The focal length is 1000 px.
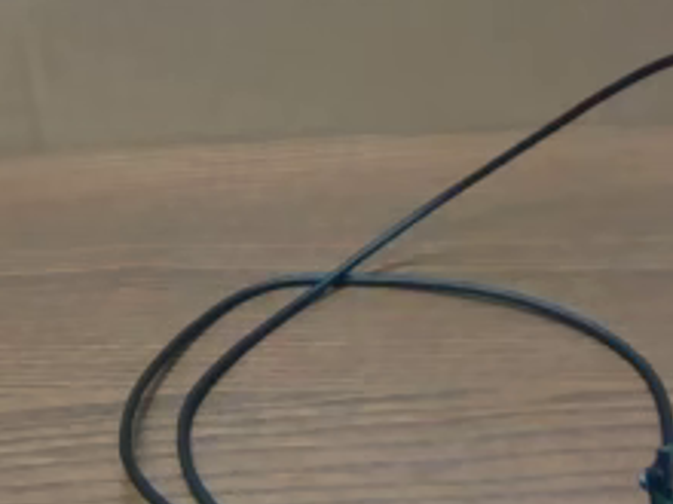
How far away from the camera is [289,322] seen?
0.454 meters

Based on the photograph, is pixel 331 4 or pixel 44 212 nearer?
pixel 44 212

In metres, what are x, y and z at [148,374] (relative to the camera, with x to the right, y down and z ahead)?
(-0.080, 0.051, 0.415)

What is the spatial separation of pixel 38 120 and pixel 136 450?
31.2cm

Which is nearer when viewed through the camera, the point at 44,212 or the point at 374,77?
the point at 44,212

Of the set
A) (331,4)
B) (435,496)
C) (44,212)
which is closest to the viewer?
(435,496)

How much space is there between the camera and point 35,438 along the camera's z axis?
1.259ft

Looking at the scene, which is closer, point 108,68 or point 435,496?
point 435,496

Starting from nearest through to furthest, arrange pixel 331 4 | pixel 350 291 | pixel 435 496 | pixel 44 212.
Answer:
pixel 435 496 → pixel 350 291 → pixel 44 212 → pixel 331 4

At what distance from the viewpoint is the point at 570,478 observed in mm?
369

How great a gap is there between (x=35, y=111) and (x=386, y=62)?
0.225 meters

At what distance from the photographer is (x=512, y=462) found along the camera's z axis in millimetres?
375

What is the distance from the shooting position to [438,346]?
0.437 metres

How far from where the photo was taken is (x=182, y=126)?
0.628 meters

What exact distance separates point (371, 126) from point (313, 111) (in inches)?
1.48

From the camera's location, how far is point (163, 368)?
0.425m

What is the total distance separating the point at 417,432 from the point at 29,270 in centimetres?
22.4

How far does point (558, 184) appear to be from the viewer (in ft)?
1.862

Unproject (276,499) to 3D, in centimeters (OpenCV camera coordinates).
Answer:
(-2.2, 8.7, 35.8)

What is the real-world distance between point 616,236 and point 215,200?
208 mm

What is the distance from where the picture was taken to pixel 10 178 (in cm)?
59.2

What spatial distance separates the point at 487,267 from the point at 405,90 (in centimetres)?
17.1

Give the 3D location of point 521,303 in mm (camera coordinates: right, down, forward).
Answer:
(79, 22, 463)
